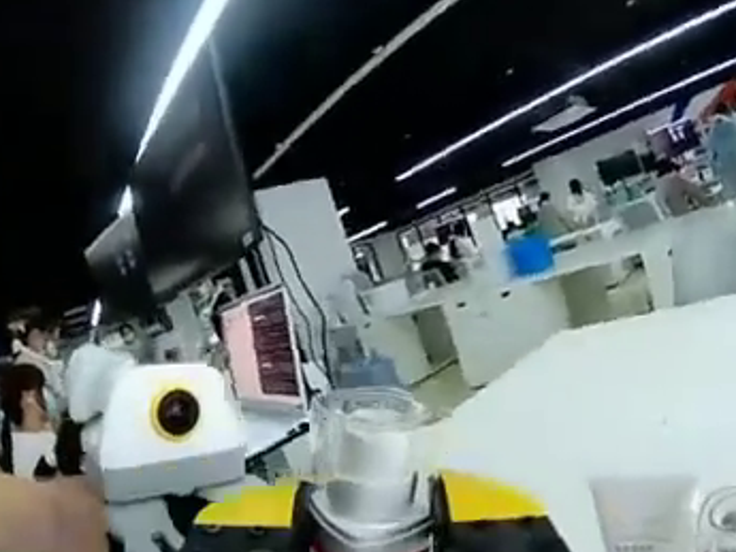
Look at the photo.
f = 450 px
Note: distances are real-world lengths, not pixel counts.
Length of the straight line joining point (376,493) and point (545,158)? approx 5.99 m
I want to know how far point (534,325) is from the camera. The camera is 2.68 m from point (534,325).
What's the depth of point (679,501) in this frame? 0.15 m, roughly.
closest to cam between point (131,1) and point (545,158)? Point (131,1), by the look of it.
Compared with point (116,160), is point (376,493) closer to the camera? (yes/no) Yes.
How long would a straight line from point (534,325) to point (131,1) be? About 2.96 m, straight-line.
